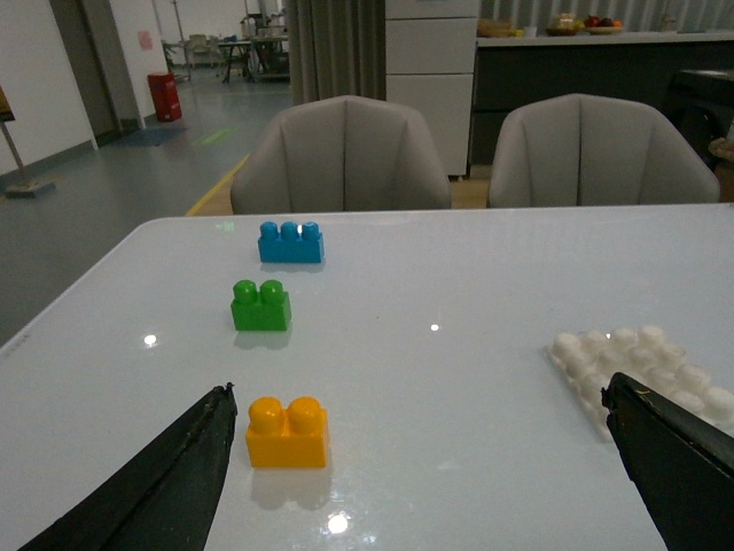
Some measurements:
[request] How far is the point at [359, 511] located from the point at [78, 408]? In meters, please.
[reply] 0.307 meters
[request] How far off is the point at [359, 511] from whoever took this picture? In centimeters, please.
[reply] 34.5 centimeters
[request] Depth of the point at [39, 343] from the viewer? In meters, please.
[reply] 0.548 meters
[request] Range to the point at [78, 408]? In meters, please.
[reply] 0.454 meters
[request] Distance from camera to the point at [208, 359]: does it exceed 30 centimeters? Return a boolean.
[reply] true
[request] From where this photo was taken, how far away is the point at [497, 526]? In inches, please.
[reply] 13.1 inches
